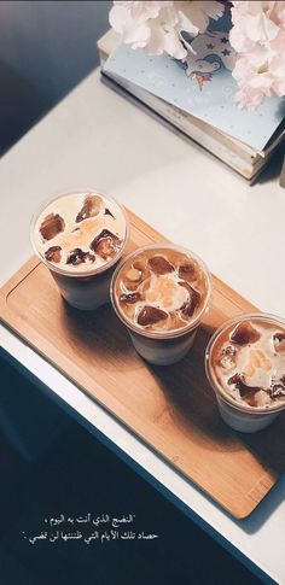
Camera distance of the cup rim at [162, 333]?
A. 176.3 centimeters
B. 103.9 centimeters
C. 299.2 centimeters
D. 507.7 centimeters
B
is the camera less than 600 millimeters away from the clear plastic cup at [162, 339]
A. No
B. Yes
A
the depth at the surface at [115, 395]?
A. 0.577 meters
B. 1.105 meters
B
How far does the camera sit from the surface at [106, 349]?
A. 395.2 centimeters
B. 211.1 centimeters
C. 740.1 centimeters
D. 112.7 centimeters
D
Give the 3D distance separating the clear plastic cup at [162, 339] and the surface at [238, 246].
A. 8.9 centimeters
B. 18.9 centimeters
B
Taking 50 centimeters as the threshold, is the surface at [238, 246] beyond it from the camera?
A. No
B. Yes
B
